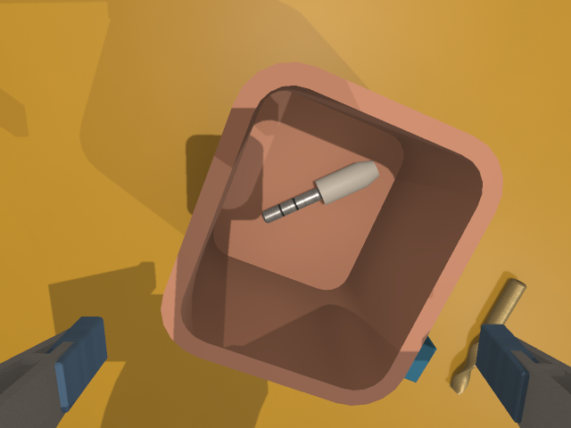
For this image, determine the depth of the surface at column 559, row 45. Report lengths in cm. Use a full sentence.
The distance from the camera to the surface at column 559, row 45 is 19.8 centimeters.

depth of the bin near column 339, row 259
Report lengths in cm. Use a full sentence.
The depth of the bin near column 339, row 259 is 22.0 centimeters.

Less than 10 centimeters from the camera: is that where the plug near column 328, row 189 is? Return a boolean.
false

the depth at the surface at column 248, row 35 (cm)? Use a full sentence.
Along the camera's viewing axis, the surface at column 248, row 35 is 19.3 centimeters out.

How do the surface at column 279, row 193 and the surface at column 78, row 405 compare, which is closer to the camera? Use a full sentence.
Between the surface at column 279, row 193 and the surface at column 78, row 405, the one that comes first in depth is the surface at column 279, row 193.

The surface at column 517, row 65 — depth (cm)? Use a full sentence.
From where the picture was taken, the surface at column 517, row 65 is about 20.0 centimeters away.

Need depth of the surface at column 31, row 259 from the camera. Report lengths in cm. Use a full sentence.
The camera is separated from the surface at column 31, row 259 by 21.7 centimeters.

